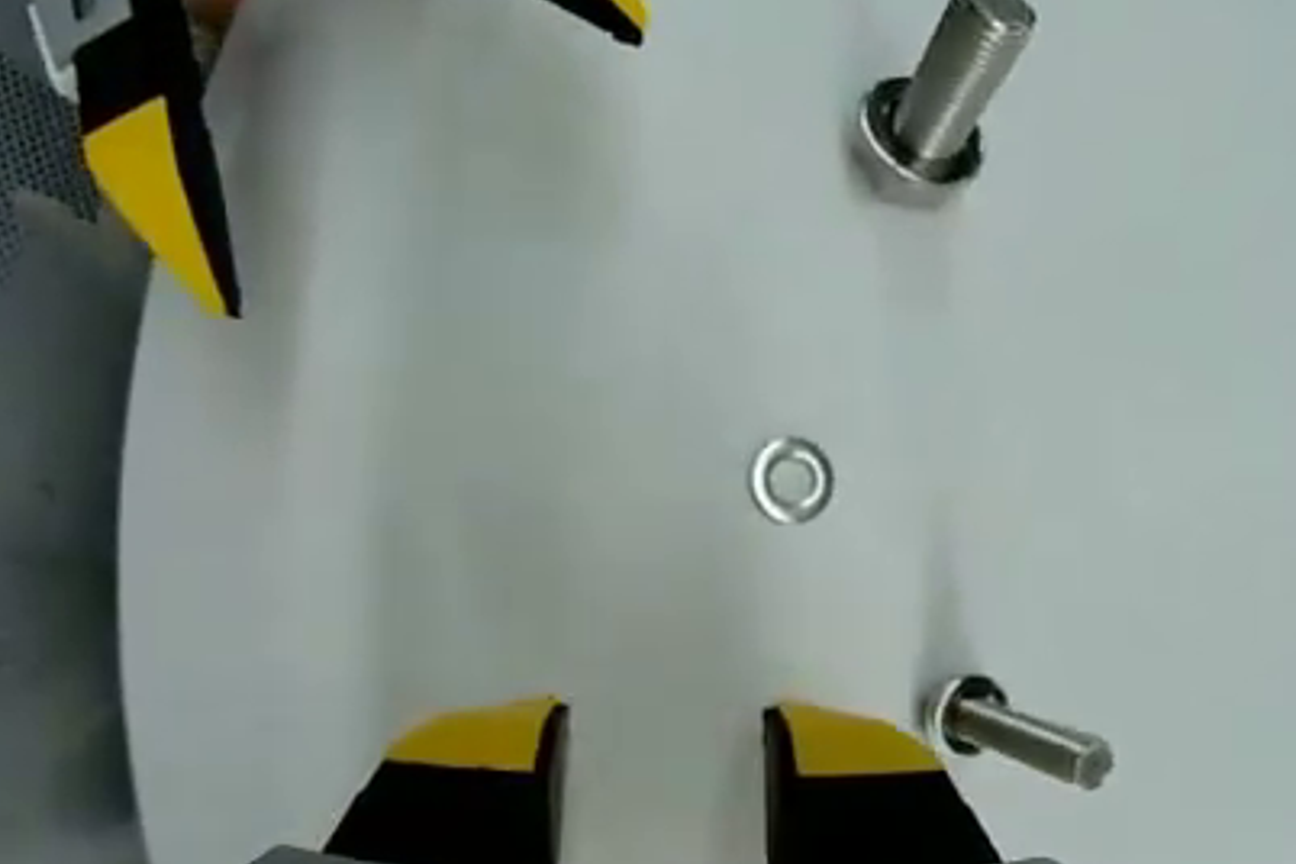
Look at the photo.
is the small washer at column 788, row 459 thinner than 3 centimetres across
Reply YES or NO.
YES
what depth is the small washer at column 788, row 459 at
around 15.4 centimetres
